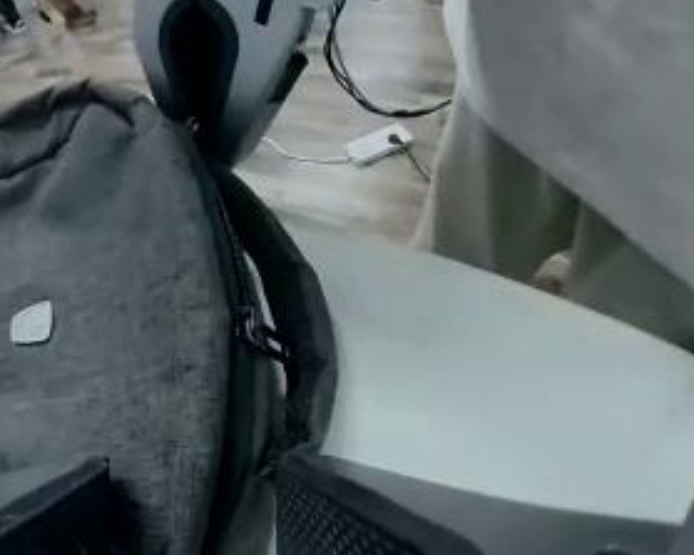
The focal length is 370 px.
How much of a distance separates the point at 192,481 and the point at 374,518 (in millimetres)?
47

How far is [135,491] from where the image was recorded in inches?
3.22

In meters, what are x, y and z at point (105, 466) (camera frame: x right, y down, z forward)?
(-0.054, 0.047, 0.071)

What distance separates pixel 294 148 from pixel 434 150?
47.2 centimetres

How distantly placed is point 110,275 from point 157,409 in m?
0.052

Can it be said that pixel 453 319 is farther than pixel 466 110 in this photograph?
No

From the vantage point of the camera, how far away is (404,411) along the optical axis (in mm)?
153

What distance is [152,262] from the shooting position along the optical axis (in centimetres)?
11.3

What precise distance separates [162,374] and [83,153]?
13.5cm

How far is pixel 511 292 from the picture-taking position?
184 mm

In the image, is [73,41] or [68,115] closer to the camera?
[68,115]

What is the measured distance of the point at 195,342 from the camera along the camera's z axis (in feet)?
0.332

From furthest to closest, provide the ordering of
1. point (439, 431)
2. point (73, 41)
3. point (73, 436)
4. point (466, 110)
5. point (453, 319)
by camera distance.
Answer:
point (73, 41) > point (466, 110) > point (453, 319) > point (439, 431) > point (73, 436)

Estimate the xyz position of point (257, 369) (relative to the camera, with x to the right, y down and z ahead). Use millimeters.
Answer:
(-25, 28, 109)

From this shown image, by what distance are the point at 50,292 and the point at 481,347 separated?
0.580ft

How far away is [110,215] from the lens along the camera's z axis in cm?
12.6

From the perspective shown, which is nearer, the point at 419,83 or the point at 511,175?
the point at 511,175

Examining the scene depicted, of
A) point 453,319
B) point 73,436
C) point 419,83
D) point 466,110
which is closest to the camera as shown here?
point 73,436

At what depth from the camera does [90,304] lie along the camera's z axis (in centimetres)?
10.7

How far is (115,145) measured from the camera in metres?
0.158

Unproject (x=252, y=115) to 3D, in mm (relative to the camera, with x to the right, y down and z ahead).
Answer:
(-40, -76, 164)

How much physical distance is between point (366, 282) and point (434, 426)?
6.9 centimetres

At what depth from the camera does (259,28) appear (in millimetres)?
137
